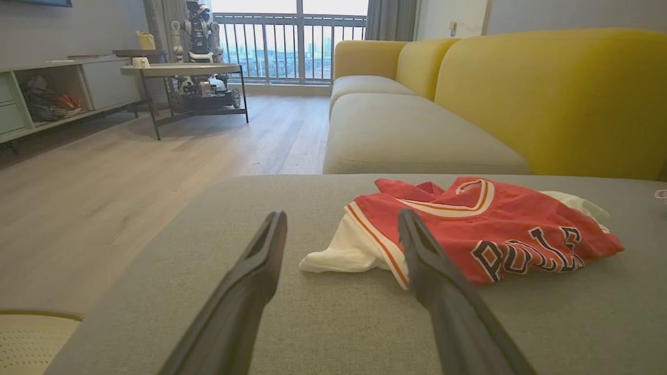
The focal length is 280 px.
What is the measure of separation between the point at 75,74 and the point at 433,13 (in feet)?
9.73

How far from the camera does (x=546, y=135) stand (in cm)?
76.1

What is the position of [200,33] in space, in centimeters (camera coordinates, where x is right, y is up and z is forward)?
(-120.8, 139.6, 258.1)

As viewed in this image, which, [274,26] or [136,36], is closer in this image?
[136,36]

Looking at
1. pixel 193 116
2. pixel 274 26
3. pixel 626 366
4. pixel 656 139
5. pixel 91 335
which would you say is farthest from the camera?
pixel 274 26

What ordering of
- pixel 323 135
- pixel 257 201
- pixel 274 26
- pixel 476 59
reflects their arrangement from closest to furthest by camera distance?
1. pixel 257 201
2. pixel 476 59
3. pixel 323 135
4. pixel 274 26

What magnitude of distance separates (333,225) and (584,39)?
82.4 centimetres

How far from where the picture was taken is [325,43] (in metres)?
3.77

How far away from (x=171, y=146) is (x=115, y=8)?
1.82m

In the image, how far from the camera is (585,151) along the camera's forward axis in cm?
68.9

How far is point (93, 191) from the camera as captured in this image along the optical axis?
129.1 centimetres

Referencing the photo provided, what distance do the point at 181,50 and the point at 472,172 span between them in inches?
110.67

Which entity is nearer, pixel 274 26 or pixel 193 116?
pixel 193 116

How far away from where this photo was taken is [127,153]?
68.21 inches

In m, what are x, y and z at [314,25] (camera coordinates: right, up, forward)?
(-0.240, 2.101, 3.678)

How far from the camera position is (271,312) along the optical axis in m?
0.26

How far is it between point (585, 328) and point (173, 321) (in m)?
0.38

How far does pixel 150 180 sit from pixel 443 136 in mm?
1356

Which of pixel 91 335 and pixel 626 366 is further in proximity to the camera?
pixel 91 335

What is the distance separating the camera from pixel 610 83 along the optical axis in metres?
0.62

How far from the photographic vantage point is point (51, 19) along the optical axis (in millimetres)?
1990

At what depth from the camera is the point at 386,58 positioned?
2.77 m

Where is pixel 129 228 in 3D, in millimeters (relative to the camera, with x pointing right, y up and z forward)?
(-760, -154, 1050)
